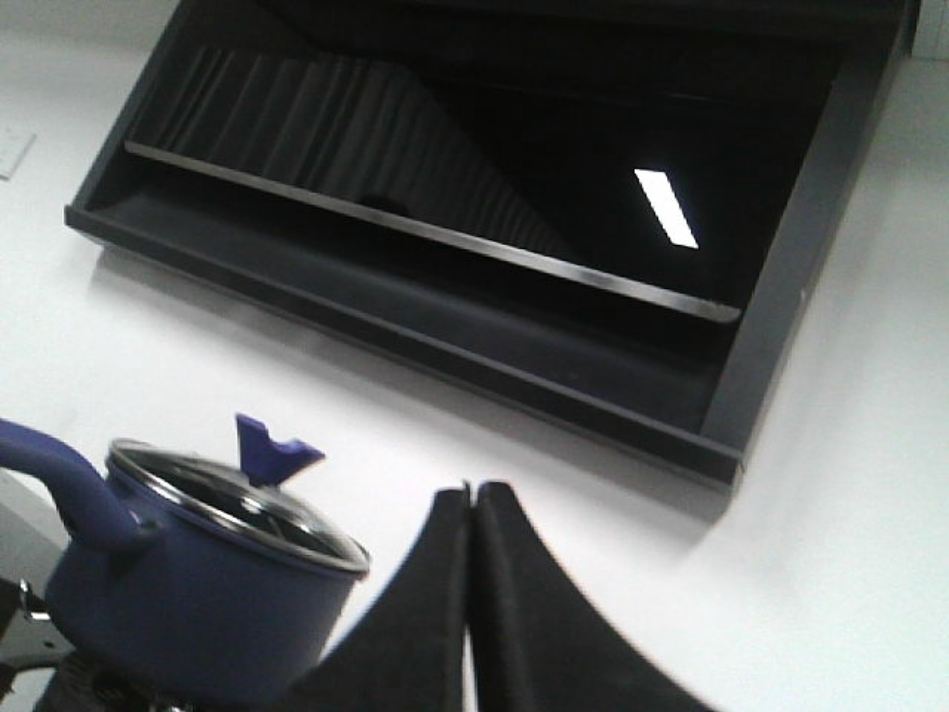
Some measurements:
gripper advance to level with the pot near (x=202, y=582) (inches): 8.4
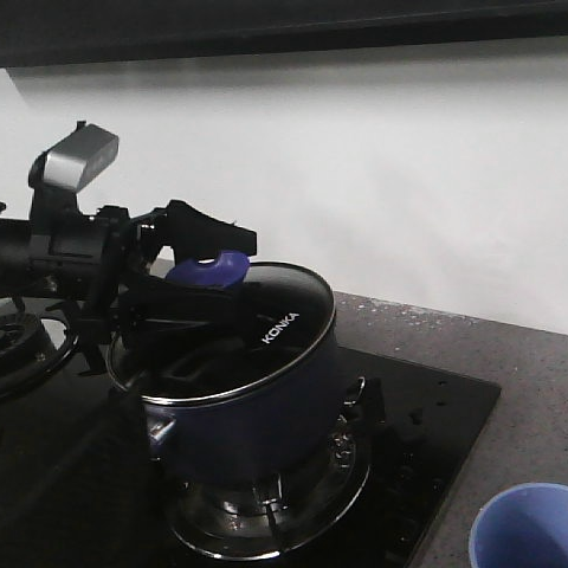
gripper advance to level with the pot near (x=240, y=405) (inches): 9.0
